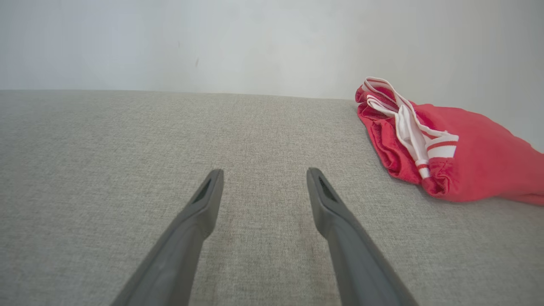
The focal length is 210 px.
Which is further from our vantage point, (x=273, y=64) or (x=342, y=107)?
(x=273, y=64)

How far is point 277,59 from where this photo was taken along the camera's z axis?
0.45 metres

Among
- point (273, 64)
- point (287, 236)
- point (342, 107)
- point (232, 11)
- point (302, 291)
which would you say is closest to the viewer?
point (302, 291)

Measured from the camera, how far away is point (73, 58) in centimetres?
45.1

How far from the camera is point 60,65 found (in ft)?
1.51

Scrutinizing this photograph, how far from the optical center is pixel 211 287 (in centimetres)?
10.4

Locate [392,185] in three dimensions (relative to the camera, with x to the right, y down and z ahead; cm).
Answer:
(9.9, 1.4, 17.0)

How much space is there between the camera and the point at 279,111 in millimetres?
264

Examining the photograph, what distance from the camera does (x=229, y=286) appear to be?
0.346 ft

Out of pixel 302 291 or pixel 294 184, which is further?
pixel 294 184

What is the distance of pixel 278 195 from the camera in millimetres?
152

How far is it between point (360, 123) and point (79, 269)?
280mm

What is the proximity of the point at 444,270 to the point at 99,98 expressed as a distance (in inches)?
15.03

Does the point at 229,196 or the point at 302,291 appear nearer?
the point at 302,291

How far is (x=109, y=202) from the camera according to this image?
0.447 feet

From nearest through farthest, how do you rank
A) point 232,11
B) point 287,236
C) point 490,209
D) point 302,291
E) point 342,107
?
1. point 302,291
2. point 287,236
3. point 490,209
4. point 342,107
5. point 232,11

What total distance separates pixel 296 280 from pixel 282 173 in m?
0.08

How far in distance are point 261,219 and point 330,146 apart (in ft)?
0.36

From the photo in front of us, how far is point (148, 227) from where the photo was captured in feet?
0.41

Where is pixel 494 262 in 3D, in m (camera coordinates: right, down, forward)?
(0.143, 0.061, 0.125)

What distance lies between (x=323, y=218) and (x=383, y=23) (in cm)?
49.2

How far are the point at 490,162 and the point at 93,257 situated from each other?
0.29 meters

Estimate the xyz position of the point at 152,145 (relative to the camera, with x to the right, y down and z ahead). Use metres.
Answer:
(-0.107, -0.020, 0.185)
